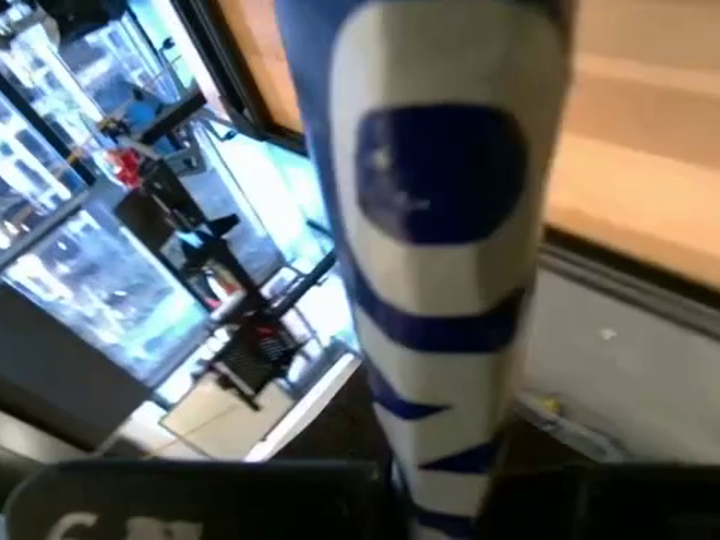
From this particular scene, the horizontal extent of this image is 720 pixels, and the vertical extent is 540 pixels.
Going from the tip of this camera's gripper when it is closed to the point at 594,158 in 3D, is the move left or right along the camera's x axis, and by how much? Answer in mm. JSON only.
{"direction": "right", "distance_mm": 157}

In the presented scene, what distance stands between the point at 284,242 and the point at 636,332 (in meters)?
2.78

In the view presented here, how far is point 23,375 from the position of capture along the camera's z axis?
3160 mm

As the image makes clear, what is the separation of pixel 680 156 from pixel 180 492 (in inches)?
13.70

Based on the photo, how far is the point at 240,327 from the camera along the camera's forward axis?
2.40 meters

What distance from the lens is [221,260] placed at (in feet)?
7.35

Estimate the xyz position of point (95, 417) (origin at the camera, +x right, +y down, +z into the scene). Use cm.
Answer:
(-199.9, 111.6, 359.0)

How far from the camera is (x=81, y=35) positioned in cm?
261.6

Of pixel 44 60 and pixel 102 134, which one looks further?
pixel 44 60

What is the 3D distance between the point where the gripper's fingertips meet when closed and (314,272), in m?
3.13

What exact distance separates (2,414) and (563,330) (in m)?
3.43

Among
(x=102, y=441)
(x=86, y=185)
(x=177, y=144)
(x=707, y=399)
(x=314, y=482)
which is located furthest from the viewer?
(x=102, y=441)

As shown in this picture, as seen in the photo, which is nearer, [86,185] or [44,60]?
[44,60]

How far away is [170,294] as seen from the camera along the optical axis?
3786 mm

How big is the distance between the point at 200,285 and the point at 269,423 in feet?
7.68

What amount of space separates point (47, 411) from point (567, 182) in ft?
12.89

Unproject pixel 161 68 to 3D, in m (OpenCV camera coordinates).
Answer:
(-1.269, -1.288, 3.070)

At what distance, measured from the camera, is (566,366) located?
246.0 cm

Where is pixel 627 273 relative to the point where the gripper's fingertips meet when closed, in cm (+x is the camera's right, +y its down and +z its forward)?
(20.4, -1.7, 27.7)

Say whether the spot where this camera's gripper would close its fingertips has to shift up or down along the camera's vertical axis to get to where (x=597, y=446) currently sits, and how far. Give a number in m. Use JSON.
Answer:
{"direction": "down", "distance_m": 0.990}

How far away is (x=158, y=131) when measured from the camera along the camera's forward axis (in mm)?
2033

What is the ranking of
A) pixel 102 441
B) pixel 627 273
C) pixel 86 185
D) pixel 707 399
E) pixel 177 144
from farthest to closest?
1. pixel 102 441
2. pixel 86 185
3. pixel 177 144
4. pixel 707 399
5. pixel 627 273

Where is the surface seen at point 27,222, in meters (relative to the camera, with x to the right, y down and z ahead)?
(-2.113, -0.301, 3.025)

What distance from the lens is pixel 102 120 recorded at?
202.1 cm

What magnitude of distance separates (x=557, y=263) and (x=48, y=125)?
11.165 ft

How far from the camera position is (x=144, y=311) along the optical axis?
3.68 metres

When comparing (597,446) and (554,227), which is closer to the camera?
(554,227)
